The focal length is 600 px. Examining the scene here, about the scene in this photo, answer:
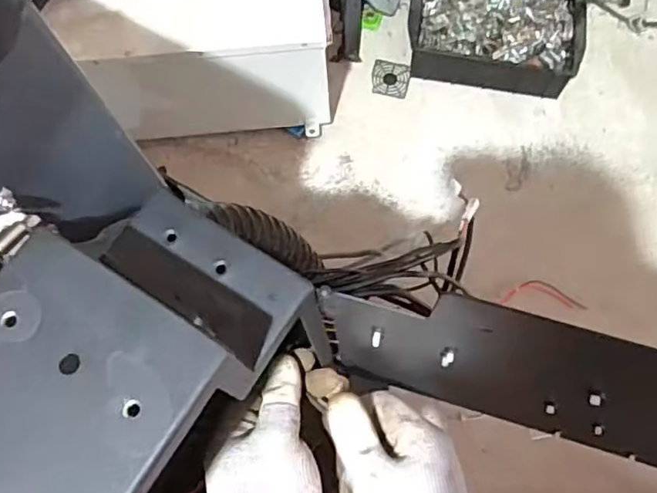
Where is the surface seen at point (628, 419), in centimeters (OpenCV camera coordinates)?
(23.5, 13.5, 46.9)

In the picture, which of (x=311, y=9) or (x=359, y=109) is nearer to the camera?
(x=311, y=9)

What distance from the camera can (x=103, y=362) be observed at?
186mm

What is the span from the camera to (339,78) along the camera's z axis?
0.91 metres

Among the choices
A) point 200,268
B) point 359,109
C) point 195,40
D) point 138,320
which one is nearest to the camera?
point 138,320

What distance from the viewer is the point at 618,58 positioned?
2.919ft

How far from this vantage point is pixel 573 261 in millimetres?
804

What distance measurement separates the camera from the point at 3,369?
187mm

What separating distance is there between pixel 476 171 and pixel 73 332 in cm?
72.9

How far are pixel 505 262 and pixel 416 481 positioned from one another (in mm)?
512

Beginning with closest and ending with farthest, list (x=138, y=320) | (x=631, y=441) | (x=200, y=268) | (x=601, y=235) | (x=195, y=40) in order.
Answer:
(x=138, y=320) < (x=200, y=268) < (x=631, y=441) < (x=195, y=40) < (x=601, y=235)

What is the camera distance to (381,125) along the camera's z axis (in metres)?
0.88

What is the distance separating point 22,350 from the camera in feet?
0.62

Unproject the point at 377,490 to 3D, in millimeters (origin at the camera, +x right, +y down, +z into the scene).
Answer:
(28, 138, 345)

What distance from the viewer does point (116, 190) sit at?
1.177ft

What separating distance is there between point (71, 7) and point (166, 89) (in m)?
0.16

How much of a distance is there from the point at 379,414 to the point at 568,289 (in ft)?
1.65

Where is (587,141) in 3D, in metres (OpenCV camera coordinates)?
(0.373, -0.151, 0.845)

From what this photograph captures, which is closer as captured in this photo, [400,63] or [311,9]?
[311,9]

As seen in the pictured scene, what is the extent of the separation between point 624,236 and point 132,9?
2.298ft

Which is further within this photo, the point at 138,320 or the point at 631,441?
the point at 631,441

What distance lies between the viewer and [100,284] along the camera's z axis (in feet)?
0.64

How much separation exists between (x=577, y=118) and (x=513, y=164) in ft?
0.40
